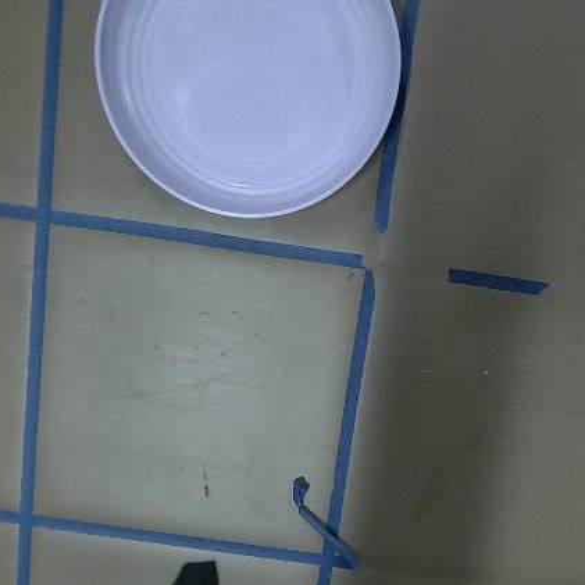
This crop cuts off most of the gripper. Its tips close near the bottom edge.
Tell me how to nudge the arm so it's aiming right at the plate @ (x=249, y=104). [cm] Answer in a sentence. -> Move the gripper 9.5 centimeters to the left and 18.5 centimeters up.
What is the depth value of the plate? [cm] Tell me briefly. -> Around 44.2 centimeters.
